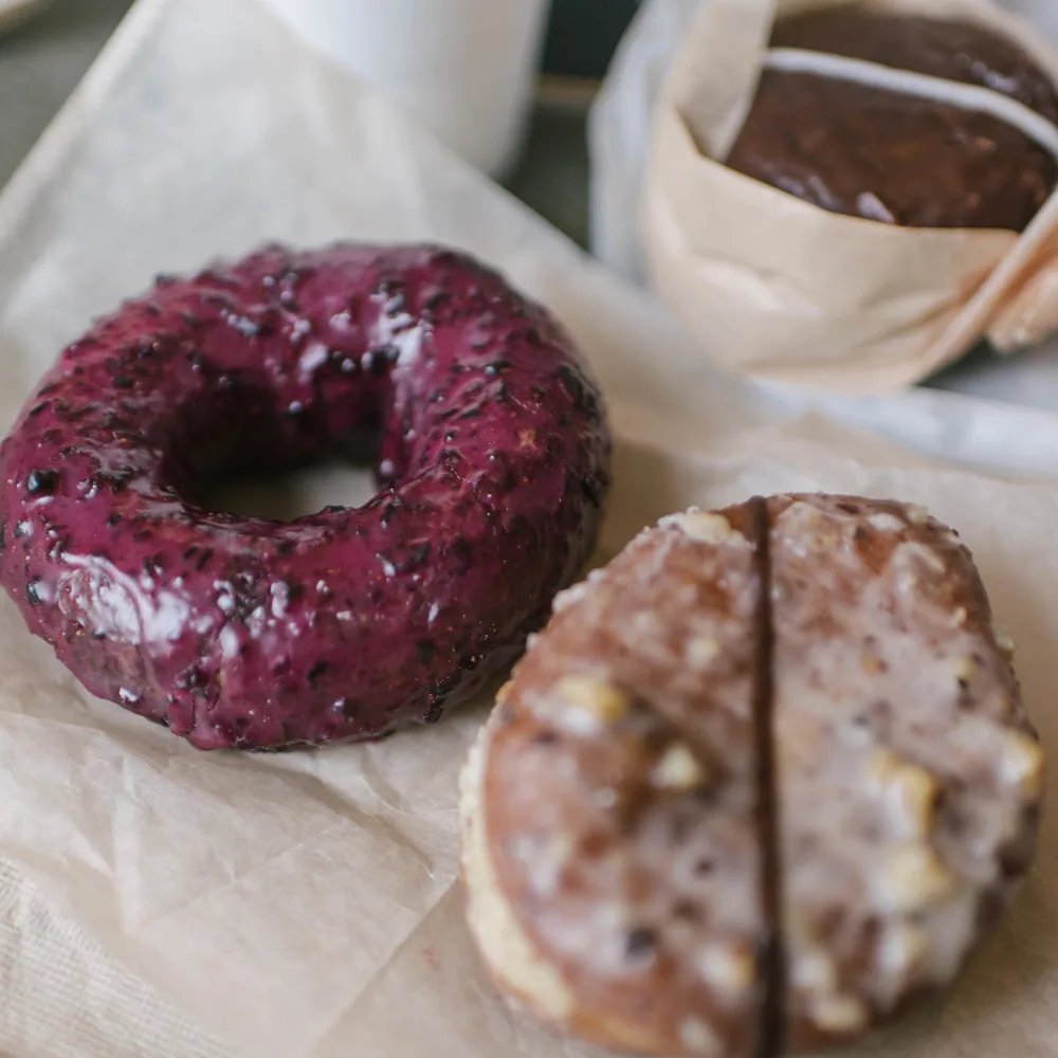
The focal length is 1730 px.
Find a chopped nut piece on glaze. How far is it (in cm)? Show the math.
Position in the image: (585, 701)
Edge pixels: (541, 700), (631, 704)
Span in pixels = √((631 − 541)² + (704 − 700)²) = 90 px
Physical span ≈ 1.3 cm
Depth = focal length × physical span / span in pixels = 1730 × 1.3 / 90 = 25.0 cm
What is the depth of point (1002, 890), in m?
0.25
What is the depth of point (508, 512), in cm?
30.3
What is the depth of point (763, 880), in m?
0.24
